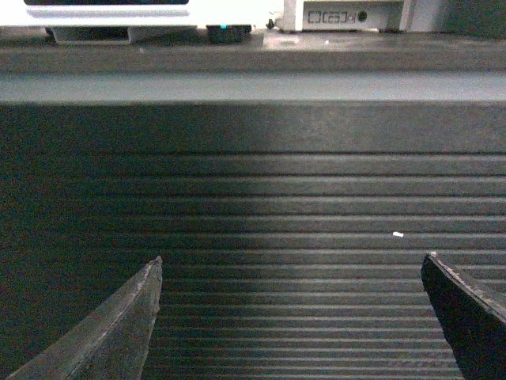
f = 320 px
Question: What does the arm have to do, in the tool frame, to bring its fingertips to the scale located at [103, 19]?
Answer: left 14.7 cm; up 6.4 cm; forward 23.3 cm

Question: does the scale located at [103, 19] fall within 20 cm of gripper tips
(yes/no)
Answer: no

